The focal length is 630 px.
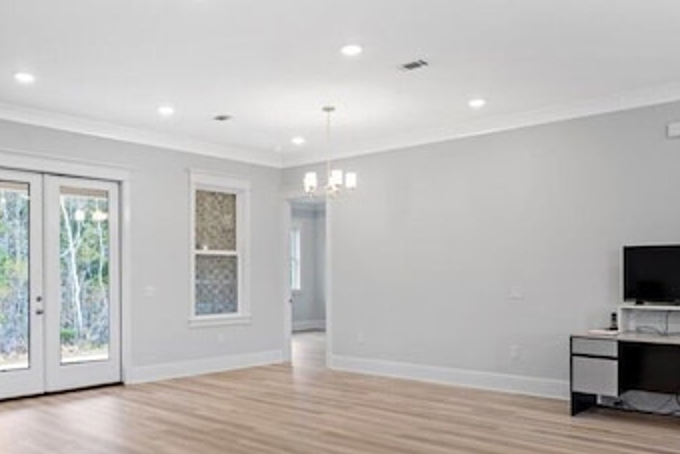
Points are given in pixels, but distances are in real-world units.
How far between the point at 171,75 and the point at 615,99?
4.16 metres

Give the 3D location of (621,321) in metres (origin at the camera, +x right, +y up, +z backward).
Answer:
(2.63, -0.91, -6.16)

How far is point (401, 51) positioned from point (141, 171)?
3.81 m

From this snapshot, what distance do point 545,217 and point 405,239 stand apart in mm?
1708

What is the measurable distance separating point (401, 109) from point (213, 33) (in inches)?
105

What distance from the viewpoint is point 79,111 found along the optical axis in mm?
6509

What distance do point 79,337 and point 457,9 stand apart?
5.12m

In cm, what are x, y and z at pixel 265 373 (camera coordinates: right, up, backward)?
(-99, -191, -802)

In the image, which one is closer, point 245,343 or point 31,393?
point 31,393

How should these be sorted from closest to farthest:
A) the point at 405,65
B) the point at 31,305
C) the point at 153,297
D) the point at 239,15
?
1. the point at 239,15
2. the point at 405,65
3. the point at 31,305
4. the point at 153,297

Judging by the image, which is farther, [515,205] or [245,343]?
[245,343]

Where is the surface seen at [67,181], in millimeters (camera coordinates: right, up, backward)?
(-2988, 495, -6696)

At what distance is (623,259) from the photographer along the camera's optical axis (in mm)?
6252

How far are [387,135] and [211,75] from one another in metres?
3.02

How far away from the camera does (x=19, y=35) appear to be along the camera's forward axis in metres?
4.40

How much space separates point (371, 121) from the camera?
7.19m

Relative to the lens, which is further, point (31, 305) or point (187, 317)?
point (187, 317)

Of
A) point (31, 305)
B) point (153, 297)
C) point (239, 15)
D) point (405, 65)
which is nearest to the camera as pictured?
point (239, 15)

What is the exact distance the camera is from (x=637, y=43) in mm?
4977

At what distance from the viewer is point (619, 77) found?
579cm

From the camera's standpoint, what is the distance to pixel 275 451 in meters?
4.44

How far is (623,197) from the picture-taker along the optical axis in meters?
6.34

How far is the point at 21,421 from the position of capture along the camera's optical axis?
5202mm
